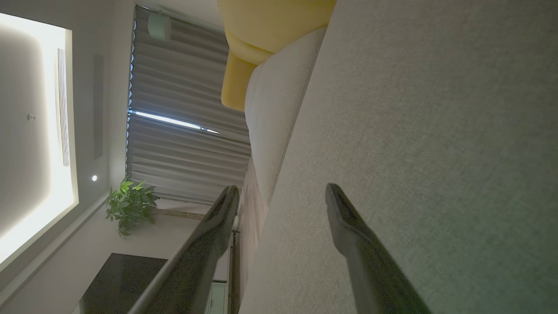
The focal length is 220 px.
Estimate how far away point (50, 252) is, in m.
2.422
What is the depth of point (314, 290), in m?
0.214
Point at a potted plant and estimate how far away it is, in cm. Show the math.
Location: (130, 201)
Opposite edges: (121, 183), (139, 223)
Apparent span = sqrt((139 - 121)**2 + (223 - 183)**2) = 44 px
Actual span ~ 66.5 cm
Depth = focal length * actual span / apparent span = 220 * 66.5 / 44 = 332.5 cm
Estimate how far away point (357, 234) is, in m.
0.075
